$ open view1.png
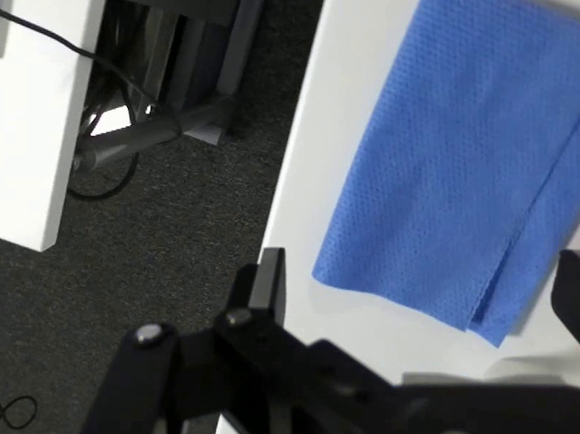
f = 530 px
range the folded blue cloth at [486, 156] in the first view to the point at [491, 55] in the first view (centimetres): 5.8
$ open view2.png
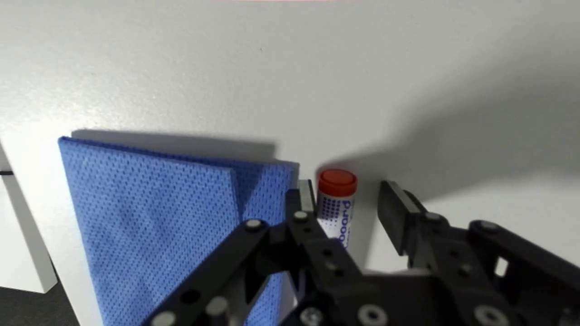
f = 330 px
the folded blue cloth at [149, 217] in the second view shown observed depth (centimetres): 19.8
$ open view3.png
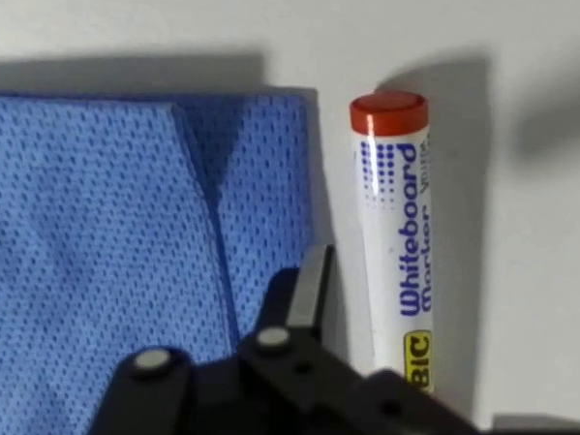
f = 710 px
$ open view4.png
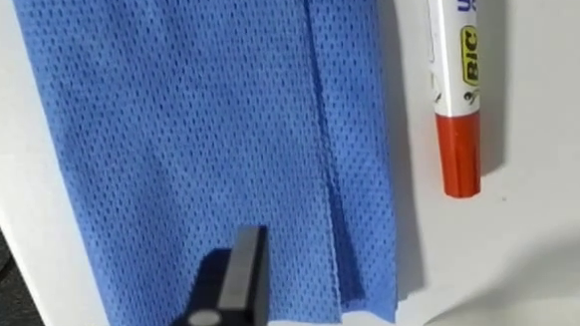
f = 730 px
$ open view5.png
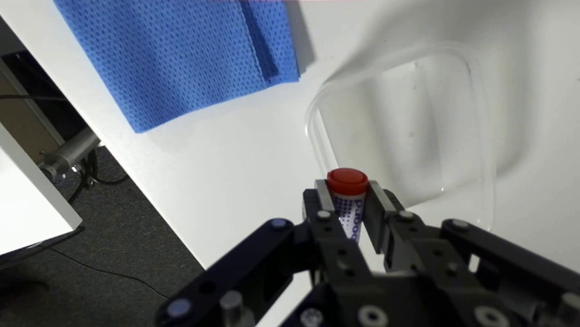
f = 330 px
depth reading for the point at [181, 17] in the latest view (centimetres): 21.6
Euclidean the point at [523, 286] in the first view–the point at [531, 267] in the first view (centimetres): 1.4
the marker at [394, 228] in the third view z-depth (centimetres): 18.2
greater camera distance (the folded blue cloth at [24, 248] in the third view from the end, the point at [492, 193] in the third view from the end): folded blue cloth at [24, 248] in the third view from the end
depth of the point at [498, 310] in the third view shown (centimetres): 20.9
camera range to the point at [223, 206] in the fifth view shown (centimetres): 30.8
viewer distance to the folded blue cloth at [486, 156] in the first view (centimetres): 29.8
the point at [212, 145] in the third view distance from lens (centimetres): 20.0
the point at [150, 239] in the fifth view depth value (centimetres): 125.6
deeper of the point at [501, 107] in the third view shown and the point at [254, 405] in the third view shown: point at [501, 107] in the third view shown
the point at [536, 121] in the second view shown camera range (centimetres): 15.5
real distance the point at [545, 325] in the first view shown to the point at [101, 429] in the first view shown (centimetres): 31.8
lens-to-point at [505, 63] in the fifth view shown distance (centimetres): 25.7
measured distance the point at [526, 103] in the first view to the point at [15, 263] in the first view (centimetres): 152.8
